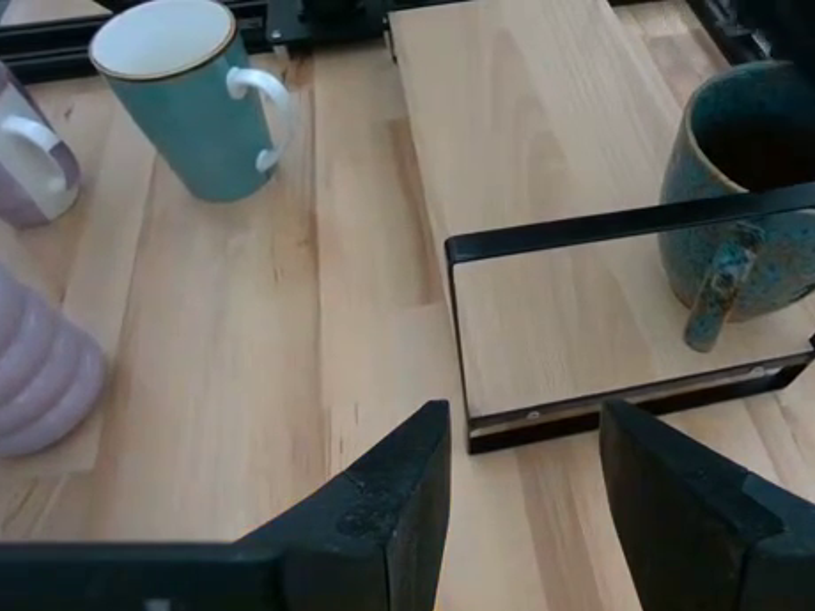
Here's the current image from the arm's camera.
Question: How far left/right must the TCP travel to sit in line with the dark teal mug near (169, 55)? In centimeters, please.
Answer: Left by 21cm.

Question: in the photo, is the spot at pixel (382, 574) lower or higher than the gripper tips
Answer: Lower.

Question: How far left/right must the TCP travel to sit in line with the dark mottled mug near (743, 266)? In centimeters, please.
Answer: Right by 9cm.

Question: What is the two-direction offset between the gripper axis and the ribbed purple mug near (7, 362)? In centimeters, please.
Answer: Left by 26cm; down by 7cm.

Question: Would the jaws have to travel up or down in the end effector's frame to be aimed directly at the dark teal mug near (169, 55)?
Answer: Up.

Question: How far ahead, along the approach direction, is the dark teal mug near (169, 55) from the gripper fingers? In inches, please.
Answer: ~12in.

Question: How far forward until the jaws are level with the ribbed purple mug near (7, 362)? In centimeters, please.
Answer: ~17cm.

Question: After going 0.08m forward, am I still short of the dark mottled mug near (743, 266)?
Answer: Yep.

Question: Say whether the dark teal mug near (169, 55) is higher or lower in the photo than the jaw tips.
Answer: Higher.

